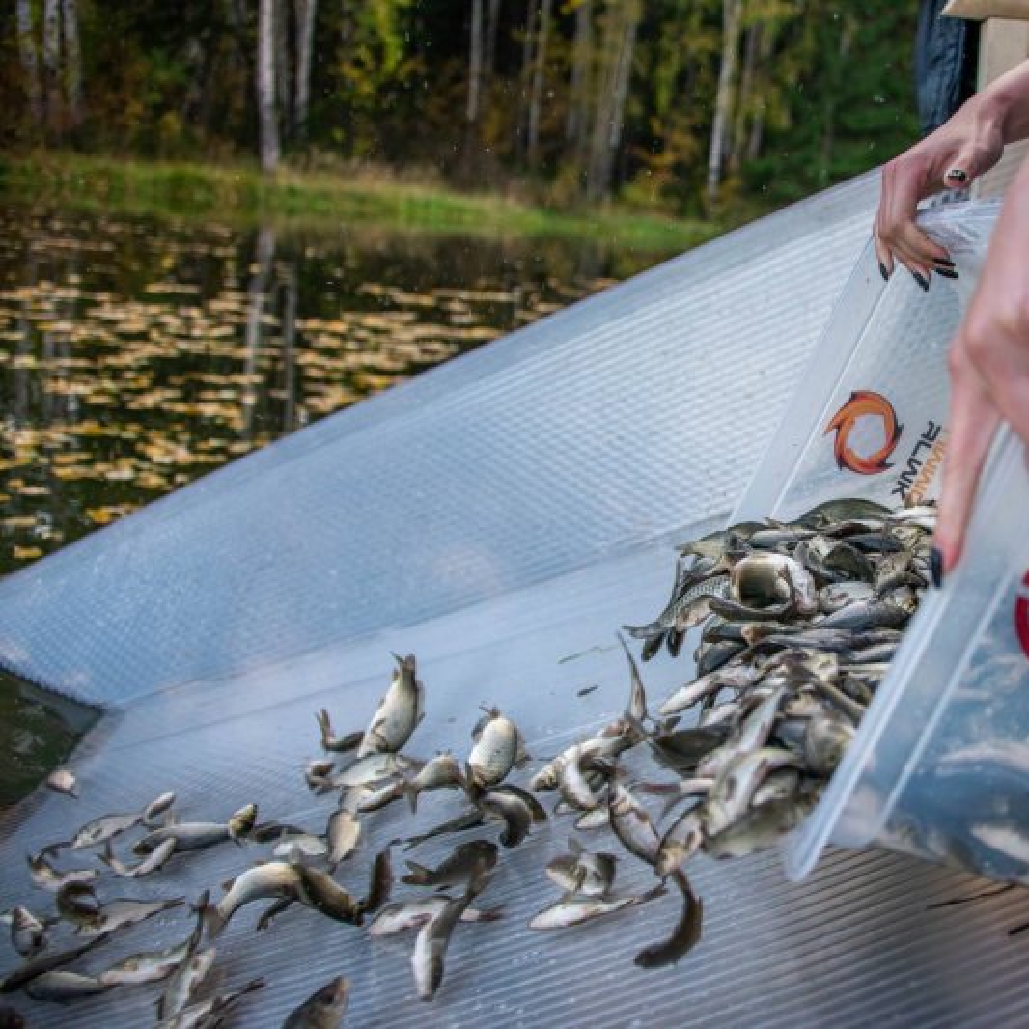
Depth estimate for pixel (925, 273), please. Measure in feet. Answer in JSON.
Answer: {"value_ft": 4.8}
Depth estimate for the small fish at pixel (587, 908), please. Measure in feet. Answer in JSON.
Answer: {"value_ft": 4.1}
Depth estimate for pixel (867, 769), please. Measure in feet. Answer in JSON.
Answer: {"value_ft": 3.2}
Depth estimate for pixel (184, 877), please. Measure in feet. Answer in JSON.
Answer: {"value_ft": 4.9}
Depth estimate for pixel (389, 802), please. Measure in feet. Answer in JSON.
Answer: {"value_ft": 4.9}
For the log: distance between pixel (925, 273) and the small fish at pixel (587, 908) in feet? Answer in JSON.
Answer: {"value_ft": 1.6}
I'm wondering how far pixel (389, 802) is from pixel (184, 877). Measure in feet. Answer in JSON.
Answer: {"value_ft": 0.5}
